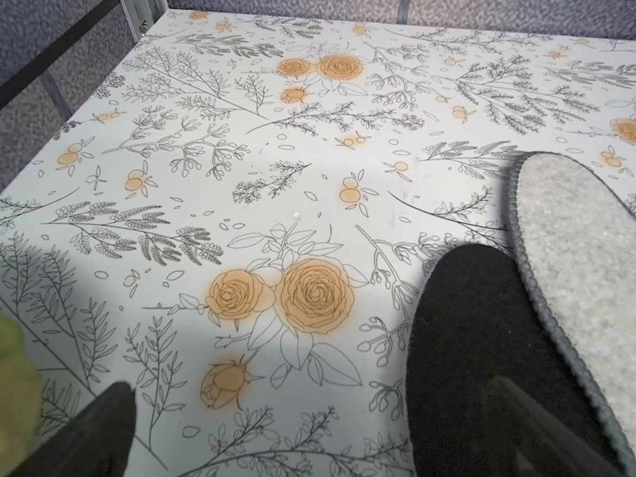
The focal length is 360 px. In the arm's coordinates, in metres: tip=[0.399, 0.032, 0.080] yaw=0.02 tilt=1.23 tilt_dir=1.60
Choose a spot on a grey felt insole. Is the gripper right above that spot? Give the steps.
Grey felt insole: at (611, 292)
Going straight down, the gripper lands at: (308, 449)
Offset right in the picture ≈ 0.150 m
Offset up in the picture ≈ 0.060 m
Picture right, in the arm's axes = (cos(yaw), sin(yaw)) = (cos(0.02), sin(0.02)) = (1.000, 0.020)
Picture up, in the arm's axes = (-sin(yaw), cos(yaw)) = (-0.020, 1.000)
Move = offset right × picture right + offset up × picture up = 0.150 × (1.000, 0.020) + 0.060 × (-0.020, 1.000) = (0.149, 0.063) m
New position = tip + move = (0.399, 0.032) + (0.149, 0.063) = (0.548, 0.095) m
Length of the move = √(0.149² + 0.063²) = 0.162 m
Lined up (within 0.02 m)? 0.162 ≥ 0.02, so no
